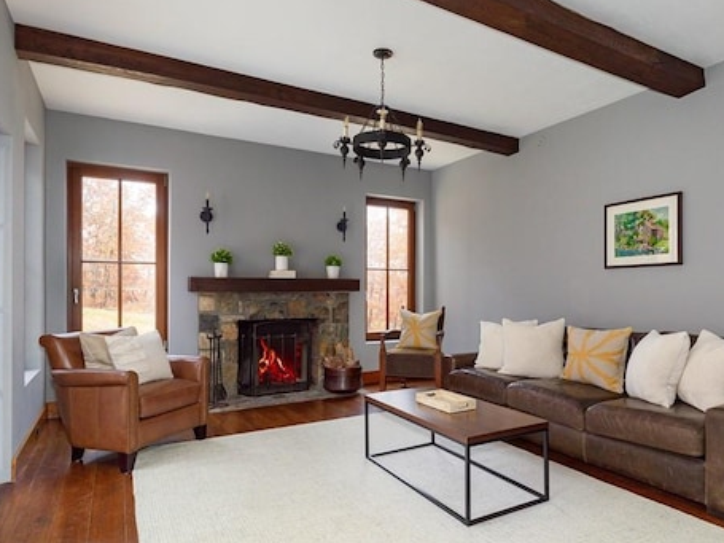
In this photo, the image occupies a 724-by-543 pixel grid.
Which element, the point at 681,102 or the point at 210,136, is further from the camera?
the point at 210,136

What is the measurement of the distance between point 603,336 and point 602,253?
972 mm

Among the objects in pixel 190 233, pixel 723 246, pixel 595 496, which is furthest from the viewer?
pixel 190 233

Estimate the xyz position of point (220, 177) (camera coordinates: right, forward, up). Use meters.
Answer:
(-1.45, 5.57, 0.97)

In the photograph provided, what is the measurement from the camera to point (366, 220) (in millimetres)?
6441

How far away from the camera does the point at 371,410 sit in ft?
15.8

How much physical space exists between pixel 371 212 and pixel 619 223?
125 inches

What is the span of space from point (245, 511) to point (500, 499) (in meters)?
1.34

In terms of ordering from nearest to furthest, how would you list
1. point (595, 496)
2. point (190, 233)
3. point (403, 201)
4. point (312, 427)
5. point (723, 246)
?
1. point (595, 496)
2. point (723, 246)
3. point (312, 427)
4. point (190, 233)
5. point (403, 201)

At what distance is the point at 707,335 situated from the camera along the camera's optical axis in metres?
3.11

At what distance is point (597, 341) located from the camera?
3656 millimetres

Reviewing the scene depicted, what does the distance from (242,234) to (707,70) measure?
4408 mm

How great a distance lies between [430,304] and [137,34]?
4.55 meters

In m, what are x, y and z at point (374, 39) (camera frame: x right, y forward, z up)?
(0.09, 3.30, 1.45)

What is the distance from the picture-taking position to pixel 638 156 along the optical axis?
4.03 metres

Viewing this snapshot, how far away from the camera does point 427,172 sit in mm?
6765

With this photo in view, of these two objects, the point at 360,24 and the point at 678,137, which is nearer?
the point at 360,24

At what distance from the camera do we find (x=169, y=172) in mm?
5354

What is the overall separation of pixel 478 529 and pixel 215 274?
3.80m

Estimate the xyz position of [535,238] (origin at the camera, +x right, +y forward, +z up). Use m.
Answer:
(1.75, 5.07, 0.33)

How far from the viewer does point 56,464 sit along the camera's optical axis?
358cm

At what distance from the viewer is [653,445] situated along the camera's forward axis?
2.72 meters

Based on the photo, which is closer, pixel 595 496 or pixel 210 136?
pixel 595 496
